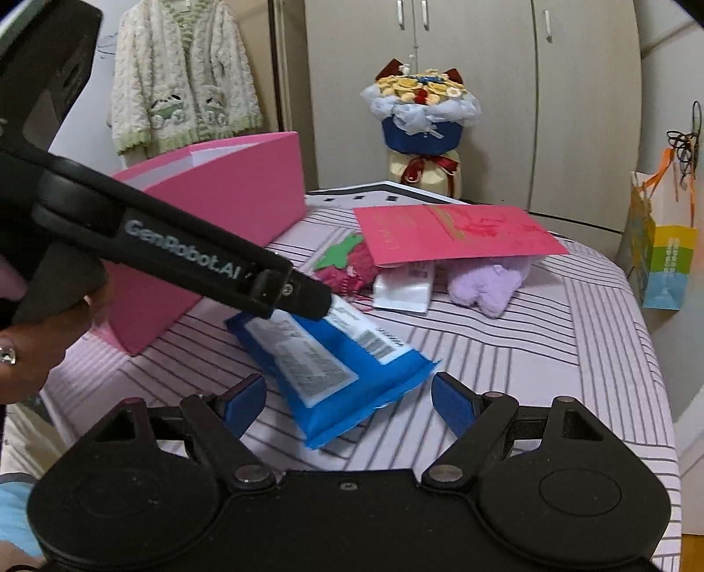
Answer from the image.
<question>is the point at (x=93, y=481) more distant from the lens than the point at (x=327, y=365)
[1] Yes
[2] No</question>
<answer>2</answer>
<question>Between the point at (x=102, y=384) and the point at (x=139, y=242), what's closest to the camera?
[1] the point at (x=102, y=384)
[2] the point at (x=139, y=242)</question>
<answer>2</answer>
<question>Which one is closer up, the point at (x=585, y=421) or the point at (x=576, y=255)?
[1] the point at (x=576, y=255)
[2] the point at (x=585, y=421)</question>
<answer>2</answer>
<question>Check whether the distance from the camera to the point at (x=89, y=159) is below 480 millimeters.
[1] Yes
[2] No</question>
<answer>2</answer>
<question>How far does the point at (x=102, y=384) sit from the point at (x=576, y=255)?
[1] 489 millimeters
[2] 291 millimeters</question>
<answer>1</answer>
